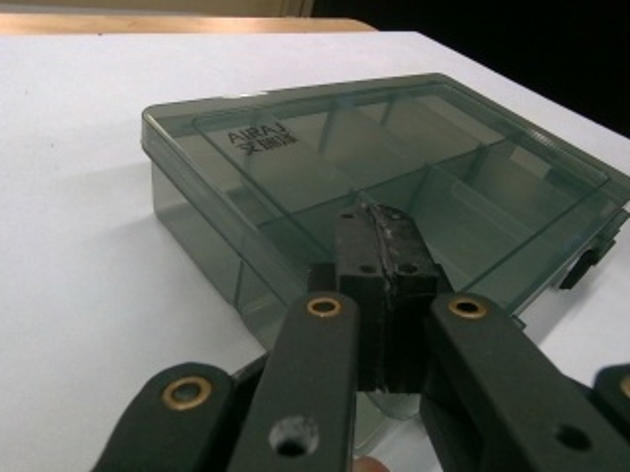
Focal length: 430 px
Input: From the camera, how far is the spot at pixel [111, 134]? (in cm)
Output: The z-distance from the camera to the spot at pixel [111, 134] is 21.8 centimeters.
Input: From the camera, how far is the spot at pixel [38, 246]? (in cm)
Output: The z-distance from the camera to the spot at pixel [38, 246] is 15.6 centimeters.
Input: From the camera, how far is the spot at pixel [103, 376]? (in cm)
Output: The z-distance from the camera to the spot at pixel [103, 376] is 12.7 centimeters.
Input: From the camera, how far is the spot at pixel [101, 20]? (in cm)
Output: The z-distance from the camera to the spot at pixel [101, 20] is 38.4 centimeters.
